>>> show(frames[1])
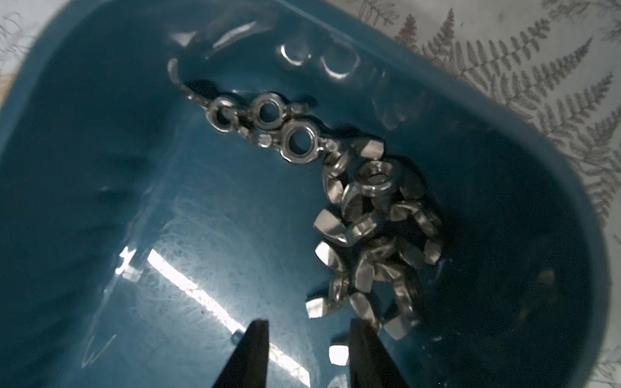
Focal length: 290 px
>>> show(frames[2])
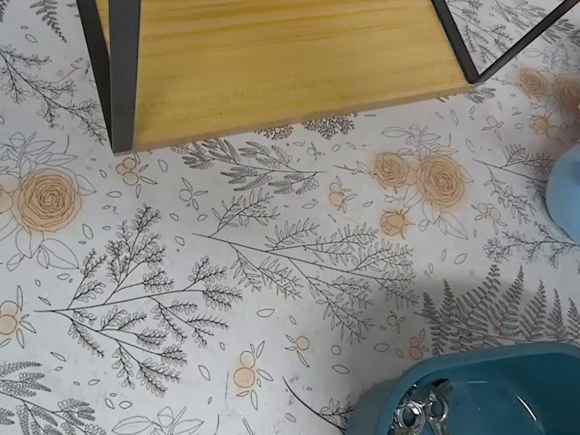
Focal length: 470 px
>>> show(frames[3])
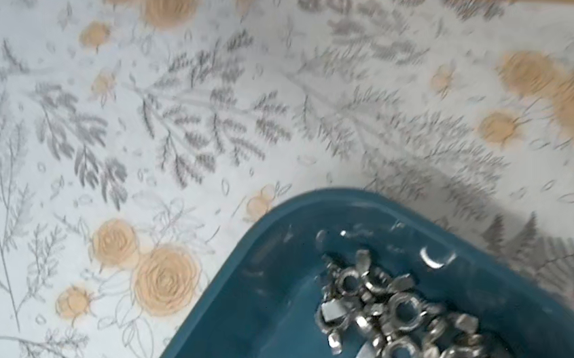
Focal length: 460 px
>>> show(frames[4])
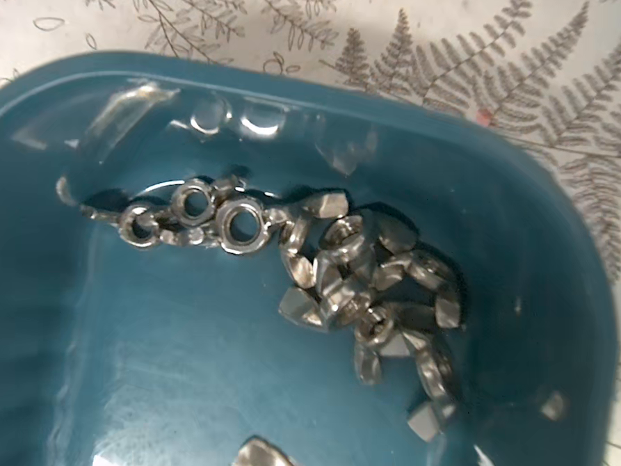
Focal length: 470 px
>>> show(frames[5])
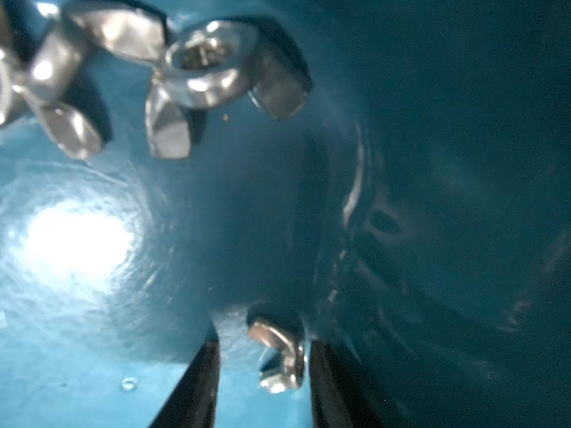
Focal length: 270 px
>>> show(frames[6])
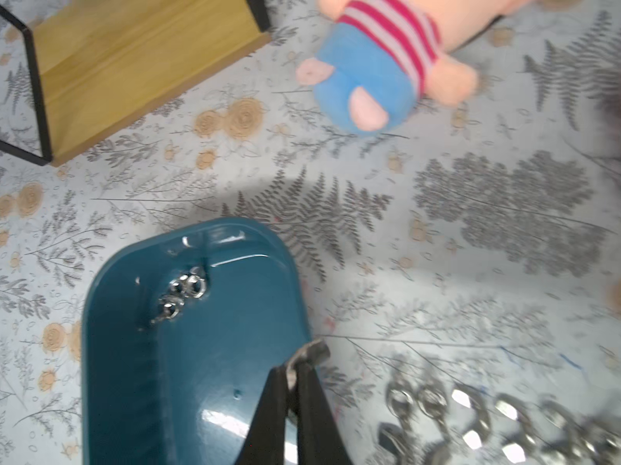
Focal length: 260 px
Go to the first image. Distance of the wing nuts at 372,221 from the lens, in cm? about 12.2 centimeters
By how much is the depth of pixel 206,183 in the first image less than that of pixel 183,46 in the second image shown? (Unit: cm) 18.5 centimeters
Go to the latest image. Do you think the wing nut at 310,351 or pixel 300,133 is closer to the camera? the wing nut at 310,351
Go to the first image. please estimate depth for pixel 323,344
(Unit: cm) about 14.4 centimeters
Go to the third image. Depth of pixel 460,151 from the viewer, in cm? about 26.0 centimeters
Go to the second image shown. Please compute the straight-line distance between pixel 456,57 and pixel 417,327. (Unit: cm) about 21.1 centimeters
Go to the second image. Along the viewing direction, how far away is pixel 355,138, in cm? about 35.0 centimeters
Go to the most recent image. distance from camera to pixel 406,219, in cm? about 22.4 centimeters
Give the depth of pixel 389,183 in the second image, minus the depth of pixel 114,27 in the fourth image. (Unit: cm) 17.2 centimeters
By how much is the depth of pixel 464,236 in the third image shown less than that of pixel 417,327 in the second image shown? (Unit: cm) 8.3 centimeters
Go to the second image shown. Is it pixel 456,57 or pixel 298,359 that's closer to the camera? pixel 298,359
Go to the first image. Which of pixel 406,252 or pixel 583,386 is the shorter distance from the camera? pixel 583,386
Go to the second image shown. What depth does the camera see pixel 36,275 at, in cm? about 25.4 centimeters
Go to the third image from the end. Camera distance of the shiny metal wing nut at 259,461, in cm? about 16.1 centimeters
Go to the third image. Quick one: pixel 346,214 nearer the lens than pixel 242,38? yep
